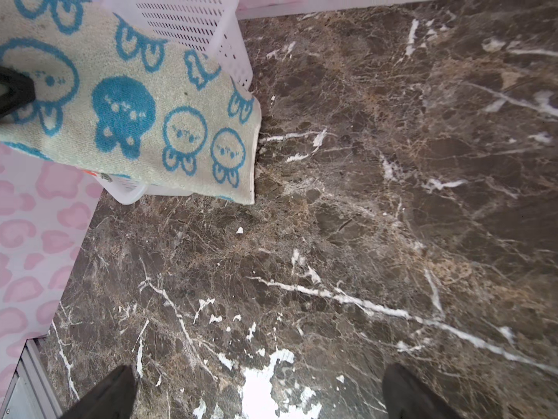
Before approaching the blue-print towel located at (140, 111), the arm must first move 101 mm left and 73 mm up.
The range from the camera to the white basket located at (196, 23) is 371 mm.
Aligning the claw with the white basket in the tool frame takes 82 mm left and 170 mm up.
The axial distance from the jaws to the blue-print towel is 190 mm.
